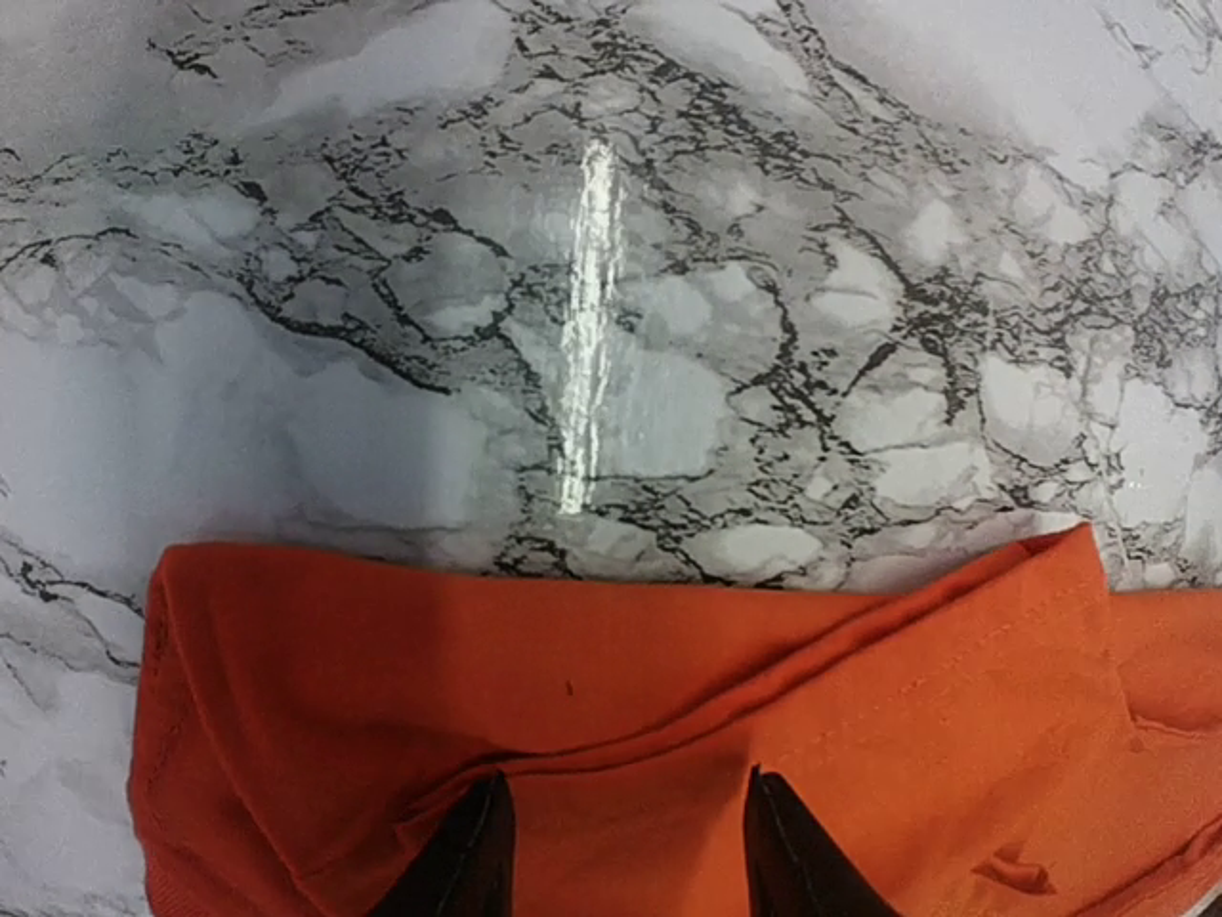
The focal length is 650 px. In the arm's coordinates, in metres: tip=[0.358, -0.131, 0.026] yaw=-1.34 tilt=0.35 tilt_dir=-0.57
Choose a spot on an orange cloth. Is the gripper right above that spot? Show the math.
Orange cloth: at (999, 734)
Spot straight below the gripper: (604, 749)
Offset right in the picture ≈ 0.102 m
Offset up in the picture ≈ -0.024 m (measured parallel to the ground, though from here the point appears above the landing spot)
Picture right, in the arm's axes = (cos(yaw), sin(yaw)) = (cos(-1.34), sin(-1.34)) = (0.229, -0.973)
Picture up, in the arm's axes = (-sin(yaw), cos(yaw)) = (0.973, 0.229)
Move = offset right · picture right + offset up · picture up = 0.102 · (0.229, -0.973) + (-0.024) · (0.973, 0.229) = (0.000, -0.105) m
New position = tip + move = (0.358, -0.131) + (0.000, -0.105) = (0.358, -0.236) m
Length of the move = √(0.000² + (-0.105)²) = 0.105 m
Lined up (within 0.02 m)? 0.105 ≥ 0.02, so no
